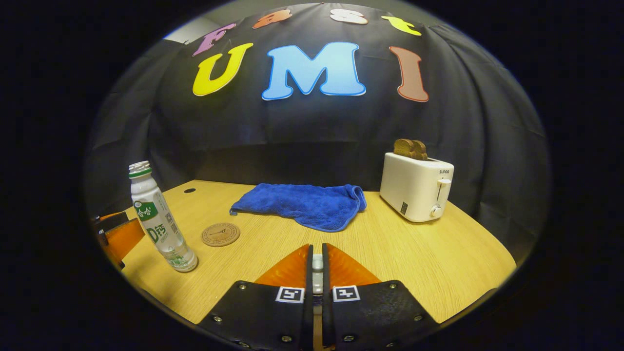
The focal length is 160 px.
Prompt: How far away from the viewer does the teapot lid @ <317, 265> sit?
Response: 4.1 in

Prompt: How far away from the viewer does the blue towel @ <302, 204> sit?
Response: 15.4 in

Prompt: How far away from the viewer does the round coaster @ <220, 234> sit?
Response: 10.3 in

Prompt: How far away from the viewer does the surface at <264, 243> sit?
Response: 10.2 in

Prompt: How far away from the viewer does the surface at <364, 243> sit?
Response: 10.2 in

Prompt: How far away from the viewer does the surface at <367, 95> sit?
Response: 17.8 in

